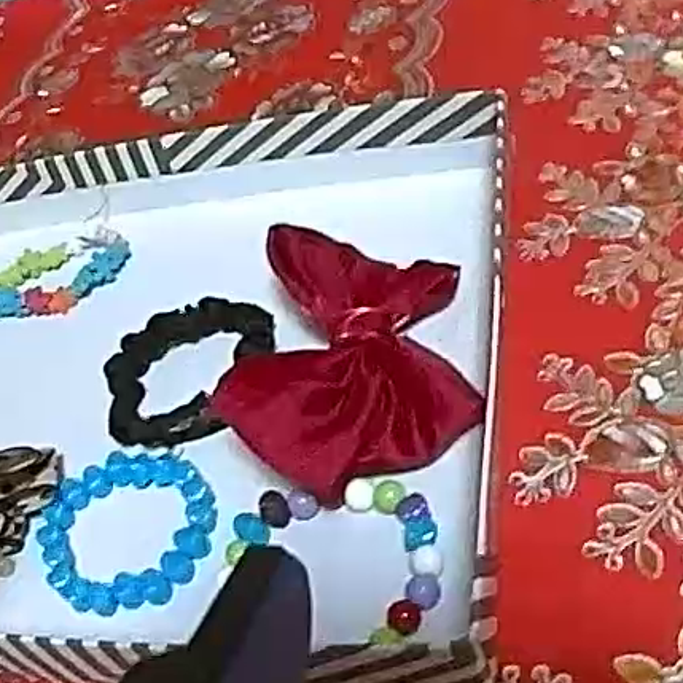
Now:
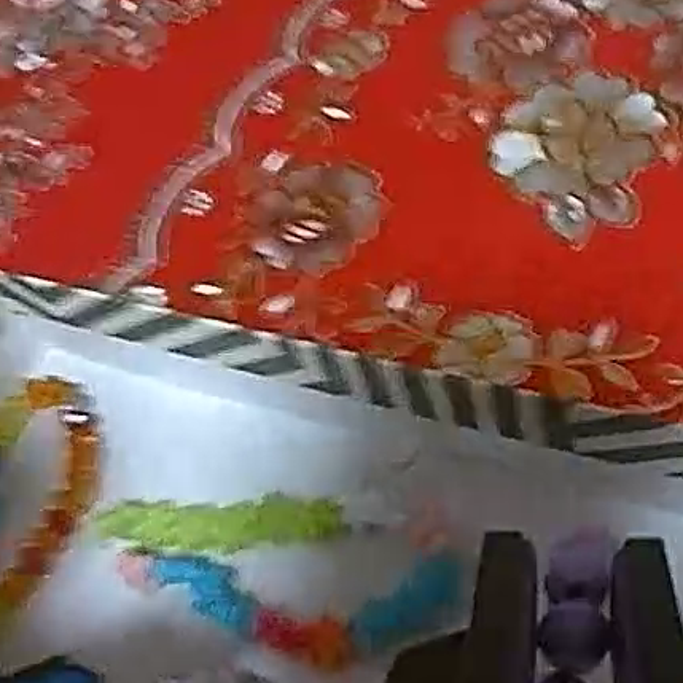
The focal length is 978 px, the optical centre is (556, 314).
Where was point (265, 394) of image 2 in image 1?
[20, 216]
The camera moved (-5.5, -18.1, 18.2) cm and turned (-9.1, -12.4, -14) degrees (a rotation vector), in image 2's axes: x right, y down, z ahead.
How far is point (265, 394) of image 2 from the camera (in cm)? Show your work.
Match in image 1: (20, 216)
Lens distortion: too large to triangulate
Depth by eye ≈ 24.3 cm
